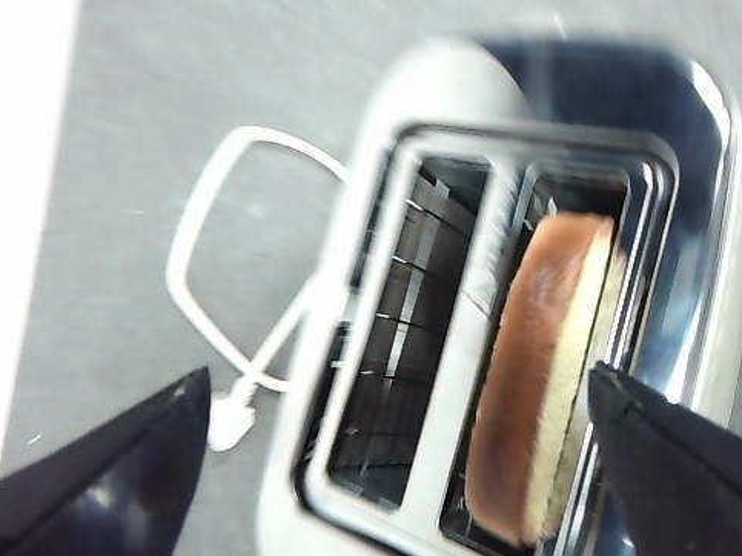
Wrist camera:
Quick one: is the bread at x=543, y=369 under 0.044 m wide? Yep
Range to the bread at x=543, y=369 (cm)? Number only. 23.0
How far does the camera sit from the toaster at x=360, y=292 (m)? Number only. 0.295
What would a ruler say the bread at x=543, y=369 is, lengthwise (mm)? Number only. 114
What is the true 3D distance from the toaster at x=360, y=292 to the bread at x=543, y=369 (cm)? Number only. 9.4
